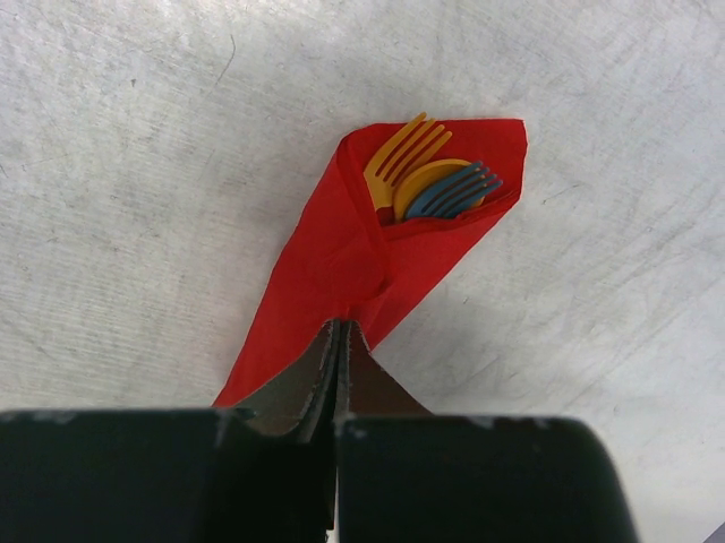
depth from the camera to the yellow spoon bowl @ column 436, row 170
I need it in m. 0.211 m
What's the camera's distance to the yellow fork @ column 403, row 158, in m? 0.207 m
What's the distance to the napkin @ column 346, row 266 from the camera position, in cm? 21.8 cm
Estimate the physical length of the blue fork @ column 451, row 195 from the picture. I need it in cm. 4.2 cm
